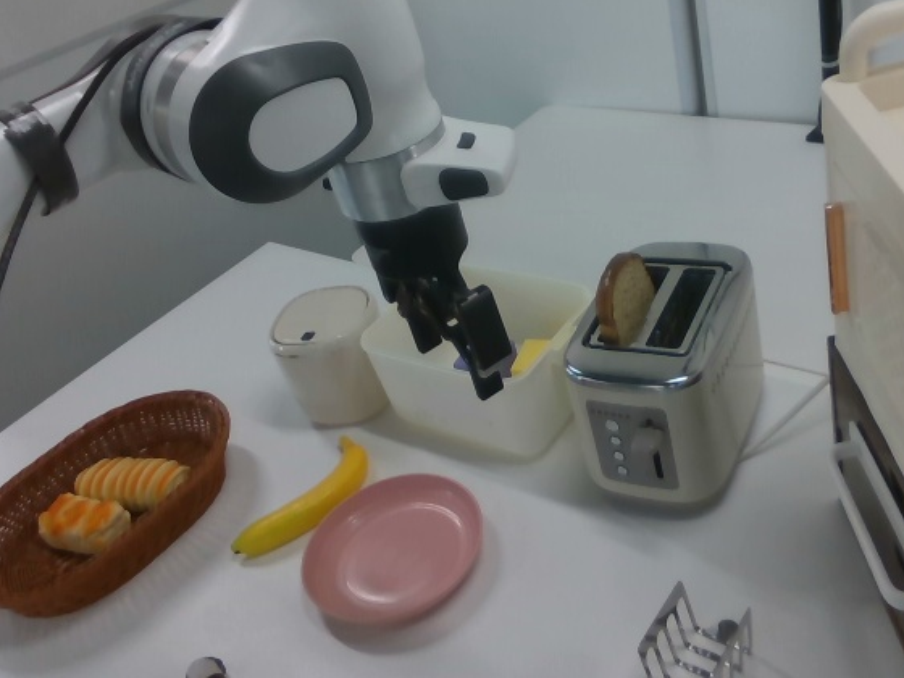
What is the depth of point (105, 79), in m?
0.61
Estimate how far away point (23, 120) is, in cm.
58.4
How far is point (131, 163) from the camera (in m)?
0.64
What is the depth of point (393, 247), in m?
0.68
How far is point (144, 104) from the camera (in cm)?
58.6
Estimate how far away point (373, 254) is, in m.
0.70
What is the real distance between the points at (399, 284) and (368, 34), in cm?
21.2
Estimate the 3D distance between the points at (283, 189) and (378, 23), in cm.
11.7
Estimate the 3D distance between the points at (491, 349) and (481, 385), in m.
0.04
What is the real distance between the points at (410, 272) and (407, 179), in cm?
7.7
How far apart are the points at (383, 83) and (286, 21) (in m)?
0.07
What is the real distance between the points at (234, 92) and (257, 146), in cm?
3.1
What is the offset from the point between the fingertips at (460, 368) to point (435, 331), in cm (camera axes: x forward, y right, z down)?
2.8, -2.3, -2.9
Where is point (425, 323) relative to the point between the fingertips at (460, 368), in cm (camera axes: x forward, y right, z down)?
1.8, -3.0, -3.6
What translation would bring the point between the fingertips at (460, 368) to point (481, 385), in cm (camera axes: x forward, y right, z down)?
-4.8, 1.9, 0.8
